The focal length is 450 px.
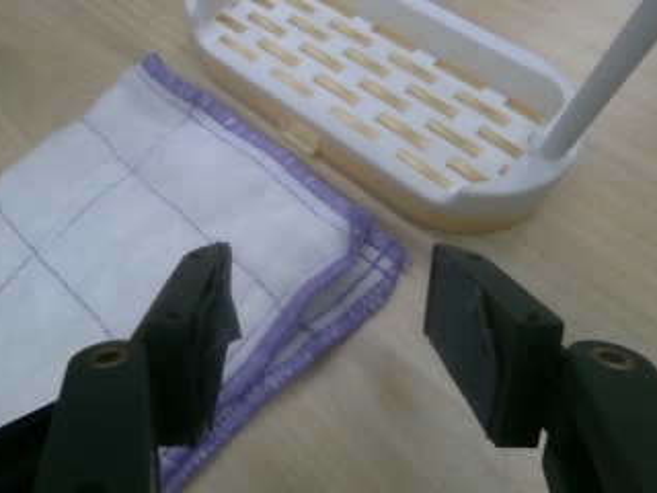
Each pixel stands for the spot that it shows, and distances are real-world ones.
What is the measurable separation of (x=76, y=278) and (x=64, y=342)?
0.86 inches

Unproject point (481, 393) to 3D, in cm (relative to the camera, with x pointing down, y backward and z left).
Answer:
(2.6, -8.1, -2.7)

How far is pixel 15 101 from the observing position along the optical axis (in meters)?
0.193

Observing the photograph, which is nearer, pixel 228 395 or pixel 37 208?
pixel 228 395

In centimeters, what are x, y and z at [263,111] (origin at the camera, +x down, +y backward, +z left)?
(-5.6, -18.3, 2.7)

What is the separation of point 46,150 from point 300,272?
0.115 m

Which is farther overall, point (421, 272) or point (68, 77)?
point (68, 77)

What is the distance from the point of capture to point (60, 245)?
150 millimetres

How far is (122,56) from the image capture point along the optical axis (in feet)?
0.667

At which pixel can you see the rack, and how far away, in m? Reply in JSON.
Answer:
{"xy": [389, 101], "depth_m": 0.172}

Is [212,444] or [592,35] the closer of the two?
[212,444]

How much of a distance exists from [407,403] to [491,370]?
6.7 centimetres

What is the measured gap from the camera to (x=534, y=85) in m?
0.164

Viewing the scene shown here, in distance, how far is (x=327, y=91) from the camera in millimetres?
174

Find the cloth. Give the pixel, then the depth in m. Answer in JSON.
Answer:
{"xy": [109, 237], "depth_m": 0.151}

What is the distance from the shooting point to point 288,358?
138 mm

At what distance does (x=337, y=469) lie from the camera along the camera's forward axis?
0.430 feet

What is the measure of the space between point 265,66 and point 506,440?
6.22 inches

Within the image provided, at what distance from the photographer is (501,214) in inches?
5.89
